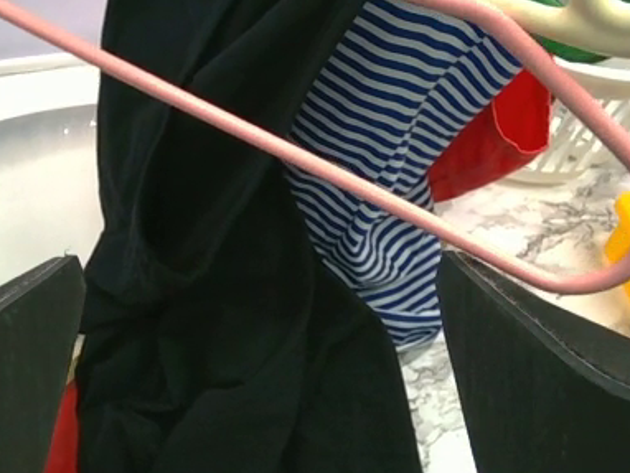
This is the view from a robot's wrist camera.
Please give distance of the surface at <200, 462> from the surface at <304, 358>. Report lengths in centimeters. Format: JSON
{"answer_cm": 8.4}
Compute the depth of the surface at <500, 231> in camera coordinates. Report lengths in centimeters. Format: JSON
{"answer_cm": 63.2}
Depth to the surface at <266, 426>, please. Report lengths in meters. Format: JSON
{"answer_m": 0.379}
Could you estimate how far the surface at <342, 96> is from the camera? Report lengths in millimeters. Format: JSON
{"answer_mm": 356}
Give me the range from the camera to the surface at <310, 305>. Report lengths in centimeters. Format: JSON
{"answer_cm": 39.4}
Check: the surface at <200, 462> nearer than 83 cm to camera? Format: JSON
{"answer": true}
